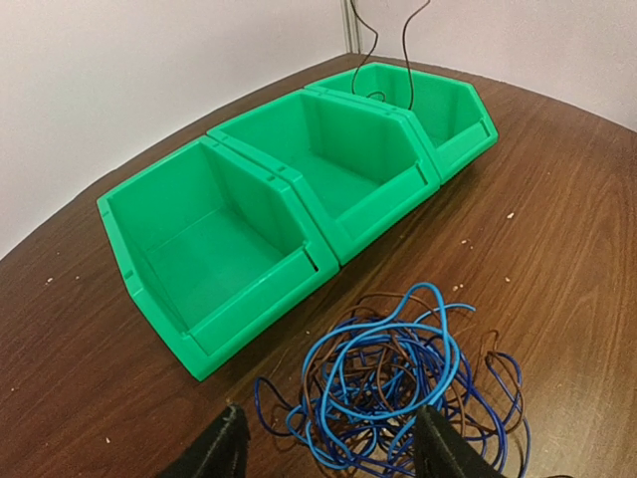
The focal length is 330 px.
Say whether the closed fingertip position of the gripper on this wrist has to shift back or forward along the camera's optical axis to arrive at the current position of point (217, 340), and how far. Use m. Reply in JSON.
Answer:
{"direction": "forward", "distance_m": 0.096}

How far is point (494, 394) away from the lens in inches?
6.92

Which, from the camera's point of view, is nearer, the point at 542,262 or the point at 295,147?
the point at 542,262

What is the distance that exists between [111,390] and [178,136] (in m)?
0.424

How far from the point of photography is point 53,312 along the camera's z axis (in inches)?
10.65

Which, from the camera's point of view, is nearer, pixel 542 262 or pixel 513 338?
pixel 513 338

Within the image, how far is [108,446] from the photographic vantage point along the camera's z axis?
0.176m

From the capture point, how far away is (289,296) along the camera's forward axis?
0.211m

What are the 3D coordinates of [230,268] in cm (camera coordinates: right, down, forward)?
(-8.2, 1.6, 27.6)

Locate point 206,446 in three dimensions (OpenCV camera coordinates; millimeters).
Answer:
(-29, 47, 67)

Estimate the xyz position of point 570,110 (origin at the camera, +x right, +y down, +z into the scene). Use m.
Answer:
(0.405, -0.231, 0.423)

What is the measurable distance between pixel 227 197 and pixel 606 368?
0.352 metres

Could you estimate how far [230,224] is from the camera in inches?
12.31

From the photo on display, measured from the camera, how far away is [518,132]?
37.7 cm

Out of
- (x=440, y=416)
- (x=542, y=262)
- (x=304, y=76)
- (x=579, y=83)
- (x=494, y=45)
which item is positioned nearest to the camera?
(x=440, y=416)

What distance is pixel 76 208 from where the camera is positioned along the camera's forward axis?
0.409m

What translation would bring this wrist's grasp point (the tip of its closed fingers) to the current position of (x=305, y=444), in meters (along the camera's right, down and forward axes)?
(-0.014, 0.061, 0.079)

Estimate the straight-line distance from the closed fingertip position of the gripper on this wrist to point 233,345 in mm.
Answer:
115

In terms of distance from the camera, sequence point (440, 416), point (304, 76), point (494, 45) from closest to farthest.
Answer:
point (440, 416)
point (494, 45)
point (304, 76)

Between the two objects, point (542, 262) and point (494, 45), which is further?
point (494, 45)

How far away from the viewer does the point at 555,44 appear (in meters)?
0.411

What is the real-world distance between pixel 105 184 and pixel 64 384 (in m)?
0.335

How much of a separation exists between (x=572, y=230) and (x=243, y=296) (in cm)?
28.6

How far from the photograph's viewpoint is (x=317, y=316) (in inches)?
9.28

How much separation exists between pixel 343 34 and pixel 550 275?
0.736 metres

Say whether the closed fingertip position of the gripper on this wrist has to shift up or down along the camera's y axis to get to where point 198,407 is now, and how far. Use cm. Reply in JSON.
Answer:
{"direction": "down", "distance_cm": 5.3}

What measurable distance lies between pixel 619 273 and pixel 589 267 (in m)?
0.032
